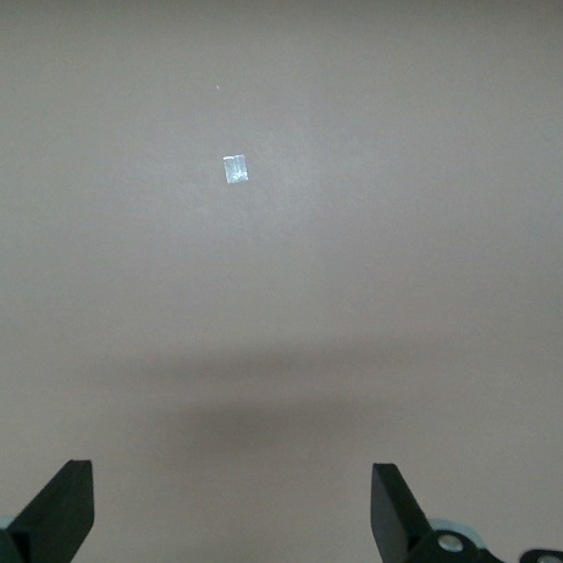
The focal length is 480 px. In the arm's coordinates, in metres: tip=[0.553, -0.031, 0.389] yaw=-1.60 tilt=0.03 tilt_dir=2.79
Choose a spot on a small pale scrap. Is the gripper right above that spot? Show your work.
Small pale scrap: at (233, 163)
Spot straight below the gripper: (258, 307)
Gap right in the image ~ -0.026 m
Gap up in the image ~ 0.168 m
Image right, in the arm's axes = (cos(yaw), sin(yaw)) = (cos(-1.60), sin(-1.60)) = (-0.029, -1.000)
Image up, in the arm's axes = (-sin(yaw), cos(yaw)) = (1.000, -0.029)
Move = gap right * image right + gap up * image up = -0.026 * (-0.029, -1.000) + 0.168 * (1.000, -0.029) = (0.169, 0.021) m
New position = tip + move = (0.553, -0.031) + (0.169, 0.021) = (0.722, -0.010) m
Length of the move = sqrt(0.169**2 + 0.021**2) = 0.170 m
Lined up (within 0.02 m)? 0.170 >= 0.02, so no
